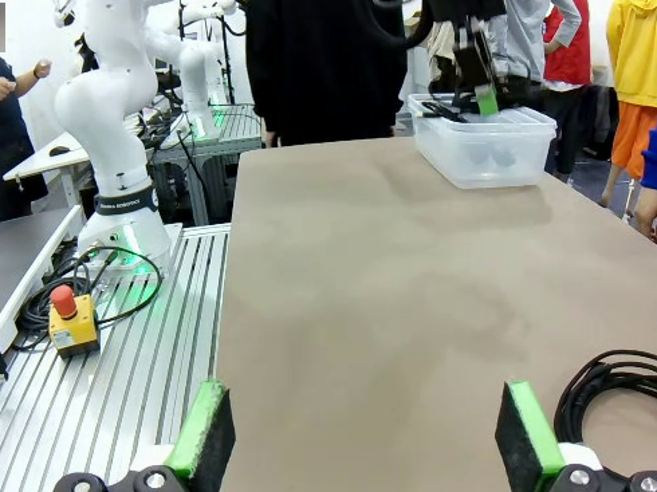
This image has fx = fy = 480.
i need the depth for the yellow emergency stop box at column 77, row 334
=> Maybe 66.3 centimetres.
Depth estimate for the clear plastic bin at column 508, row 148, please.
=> Its depth is about 75.6 centimetres.
